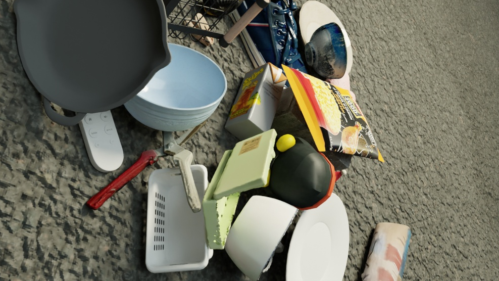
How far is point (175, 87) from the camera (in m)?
0.602
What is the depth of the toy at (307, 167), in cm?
70.4
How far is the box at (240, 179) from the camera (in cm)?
62.8
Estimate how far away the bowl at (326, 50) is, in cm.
92.1
